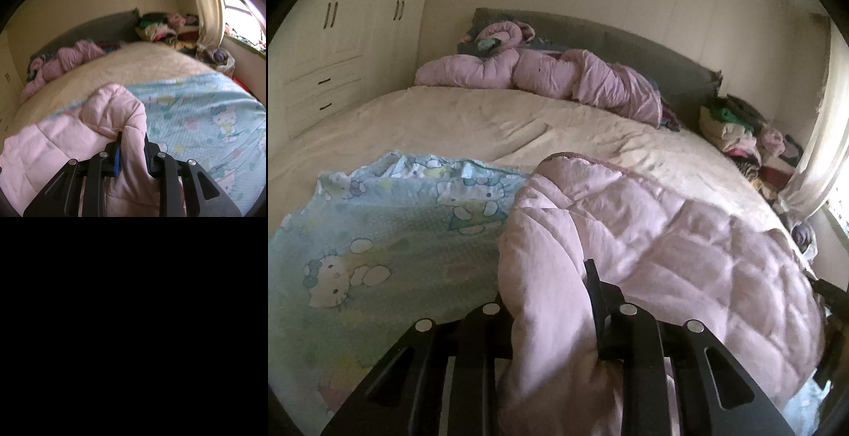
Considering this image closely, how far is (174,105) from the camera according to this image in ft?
0.772

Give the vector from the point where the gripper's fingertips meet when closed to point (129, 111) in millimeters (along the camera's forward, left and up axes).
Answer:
(7, 5, 34)

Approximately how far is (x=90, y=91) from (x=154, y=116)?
0.301 meters

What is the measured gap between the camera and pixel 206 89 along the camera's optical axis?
0.242m

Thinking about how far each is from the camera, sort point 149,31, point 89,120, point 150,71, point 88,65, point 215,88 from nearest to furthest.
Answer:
point 89,120, point 215,88, point 150,71, point 88,65, point 149,31

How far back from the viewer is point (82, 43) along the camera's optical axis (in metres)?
0.805

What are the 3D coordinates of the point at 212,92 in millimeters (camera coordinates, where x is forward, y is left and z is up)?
(222, -224, 49)

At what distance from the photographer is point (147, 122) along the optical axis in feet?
0.728

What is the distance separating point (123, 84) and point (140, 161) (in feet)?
1.132

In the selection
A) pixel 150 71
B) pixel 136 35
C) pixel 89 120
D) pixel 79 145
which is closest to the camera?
pixel 79 145

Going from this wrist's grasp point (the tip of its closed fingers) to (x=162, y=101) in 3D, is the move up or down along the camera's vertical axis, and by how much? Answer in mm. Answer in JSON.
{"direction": "up", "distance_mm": 56}

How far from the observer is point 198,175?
49 mm

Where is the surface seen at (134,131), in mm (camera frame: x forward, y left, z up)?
(101, -2, -21)

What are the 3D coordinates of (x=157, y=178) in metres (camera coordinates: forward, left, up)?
(0.063, -0.019, -0.052)

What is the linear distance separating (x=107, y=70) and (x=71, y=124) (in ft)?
1.577

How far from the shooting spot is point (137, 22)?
1200 millimetres

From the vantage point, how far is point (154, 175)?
0.206 feet

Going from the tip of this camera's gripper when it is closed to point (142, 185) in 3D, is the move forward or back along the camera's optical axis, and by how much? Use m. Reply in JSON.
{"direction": "back", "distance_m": 0.065}

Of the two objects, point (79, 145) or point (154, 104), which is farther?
point (154, 104)

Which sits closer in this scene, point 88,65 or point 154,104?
point 154,104

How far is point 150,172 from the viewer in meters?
0.063

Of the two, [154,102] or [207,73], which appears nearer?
[154,102]

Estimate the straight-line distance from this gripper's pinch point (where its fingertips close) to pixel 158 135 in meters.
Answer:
0.083

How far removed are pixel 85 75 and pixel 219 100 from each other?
0.696m

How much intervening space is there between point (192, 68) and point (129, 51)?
0.655m

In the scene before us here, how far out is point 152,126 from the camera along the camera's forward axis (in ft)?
0.697

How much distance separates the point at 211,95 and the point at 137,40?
5.287 ft
